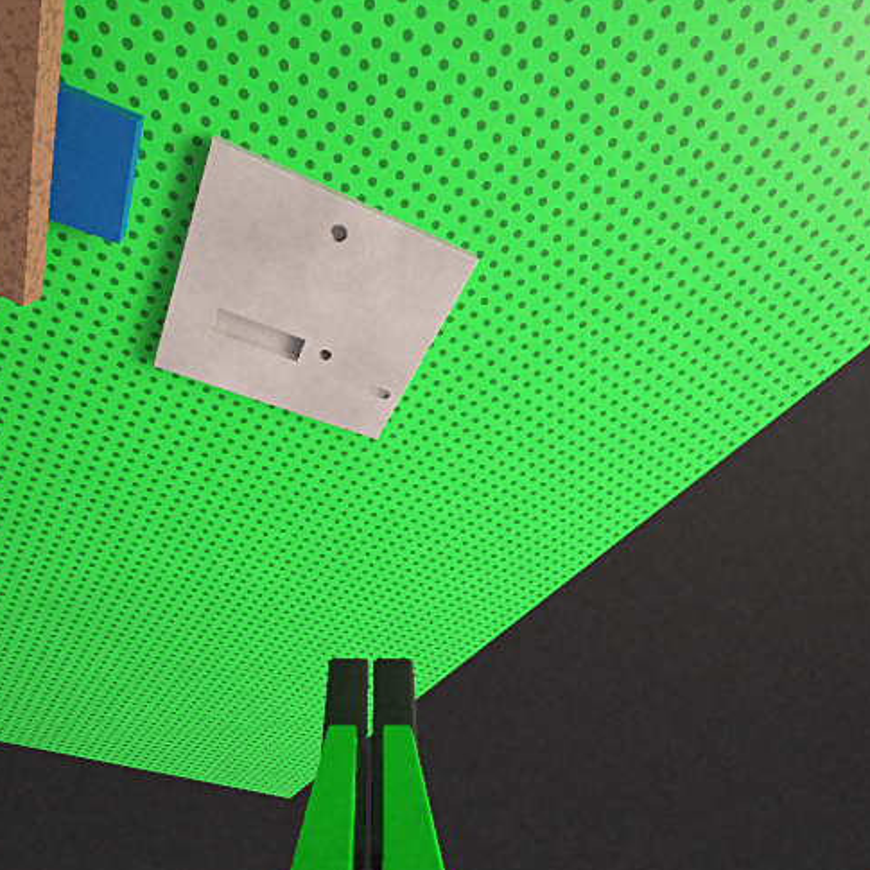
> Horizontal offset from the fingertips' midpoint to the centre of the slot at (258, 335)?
7 centimetres.
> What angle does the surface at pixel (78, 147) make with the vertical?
90°.
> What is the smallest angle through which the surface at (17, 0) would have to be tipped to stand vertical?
79°.
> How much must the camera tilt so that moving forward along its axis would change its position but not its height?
51°.
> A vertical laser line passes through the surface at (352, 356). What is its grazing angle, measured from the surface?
90°.
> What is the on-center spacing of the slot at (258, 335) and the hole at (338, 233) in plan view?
7 centimetres.
